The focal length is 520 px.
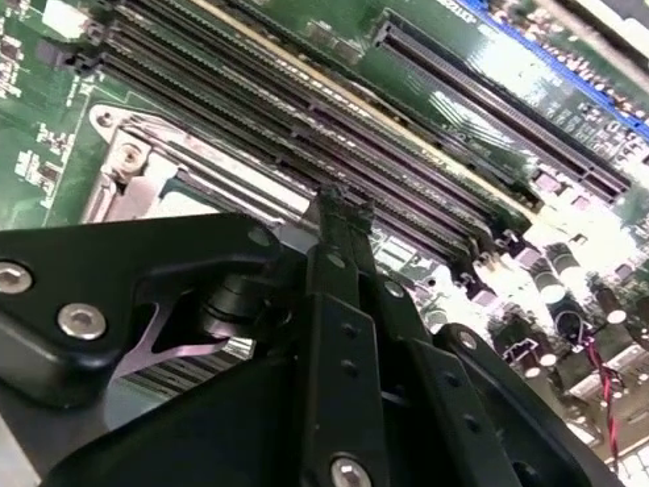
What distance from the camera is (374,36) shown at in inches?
5.46

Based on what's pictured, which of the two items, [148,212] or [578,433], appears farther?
[578,433]

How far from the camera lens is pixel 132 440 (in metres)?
0.061

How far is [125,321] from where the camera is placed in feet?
0.242

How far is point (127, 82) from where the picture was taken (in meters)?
0.152

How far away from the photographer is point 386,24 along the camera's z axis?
0.444 ft

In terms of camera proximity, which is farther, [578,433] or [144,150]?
[578,433]

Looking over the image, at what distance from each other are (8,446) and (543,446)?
8.7 centimetres

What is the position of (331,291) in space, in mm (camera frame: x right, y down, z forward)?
(1, 10, 104)

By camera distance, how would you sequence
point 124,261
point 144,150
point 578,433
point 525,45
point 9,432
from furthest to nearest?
point 578,433 > point 144,150 > point 525,45 > point 124,261 > point 9,432

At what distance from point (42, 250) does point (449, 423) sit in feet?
0.222

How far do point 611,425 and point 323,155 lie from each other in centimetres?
12.9

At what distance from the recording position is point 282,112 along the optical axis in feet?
0.517

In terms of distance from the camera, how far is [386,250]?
0.615ft

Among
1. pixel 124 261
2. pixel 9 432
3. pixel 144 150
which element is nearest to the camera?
pixel 9 432

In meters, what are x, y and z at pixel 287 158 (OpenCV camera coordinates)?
(-0.012, -0.027, 0.165)

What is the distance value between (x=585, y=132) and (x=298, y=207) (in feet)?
0.299

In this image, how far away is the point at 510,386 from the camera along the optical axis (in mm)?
107

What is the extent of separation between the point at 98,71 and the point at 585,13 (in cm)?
13.2

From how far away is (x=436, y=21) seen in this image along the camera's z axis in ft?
0.477

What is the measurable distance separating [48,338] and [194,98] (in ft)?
0.350

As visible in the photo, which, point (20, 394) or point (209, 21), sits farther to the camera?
point (209, 21)

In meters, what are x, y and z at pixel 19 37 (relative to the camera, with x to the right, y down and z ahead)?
(-0.090, -0.061, 0.151)
